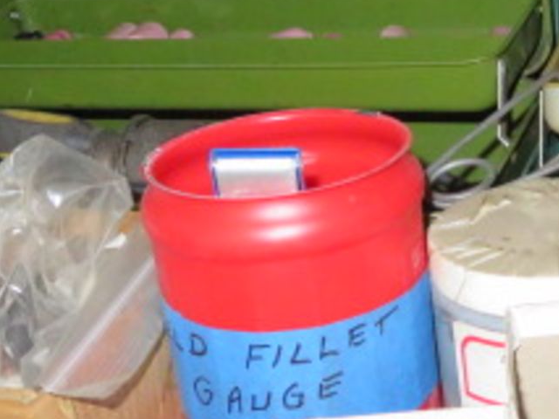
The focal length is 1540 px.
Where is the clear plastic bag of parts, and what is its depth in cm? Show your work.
Position in the image: (52, 278)
Edges: (42, 137), (62, 392)
Span in the image = √((62 - 42)² + (392 - 137)²) = 256 px
Physical span ≈ 9.6 cm
Depth = focal length · physical span / span in the image = 1540 · 9.6 / 256 = 57.8 cm
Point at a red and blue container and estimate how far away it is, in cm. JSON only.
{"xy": [290, 285], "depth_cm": 51.2}
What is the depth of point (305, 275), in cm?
51.2
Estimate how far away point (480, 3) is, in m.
0.756
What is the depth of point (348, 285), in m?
0.519
